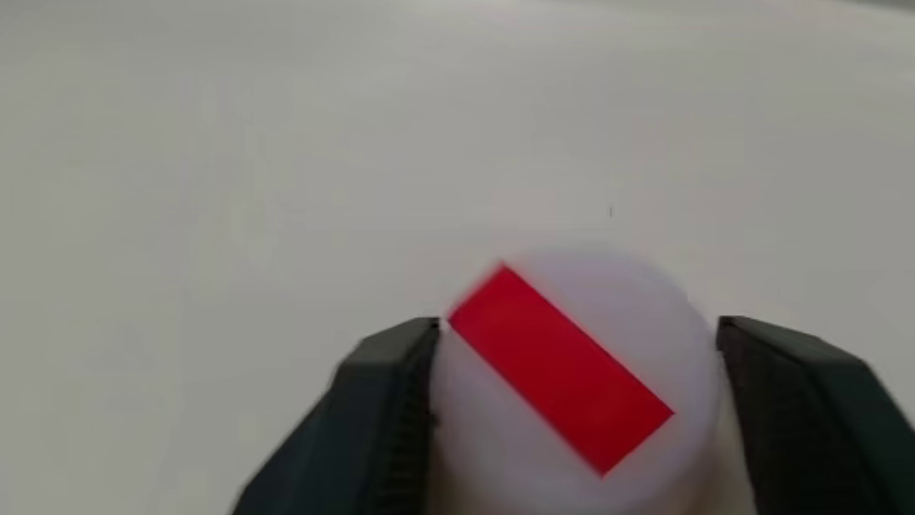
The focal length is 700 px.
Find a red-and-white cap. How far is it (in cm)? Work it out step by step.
Position in the image: (570, 397)
Edge pixels: (434, 407), (716, 407)
Apparent size = 716 - 434 = 282 px
True size ~ 3.5 cm
Distance from the camera = focal length * true size / apparent size = 700 * 3.5 / 282 = 8.7 cm
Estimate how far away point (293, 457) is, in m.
0.067
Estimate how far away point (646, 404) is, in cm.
8.4
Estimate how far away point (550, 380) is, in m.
0.086
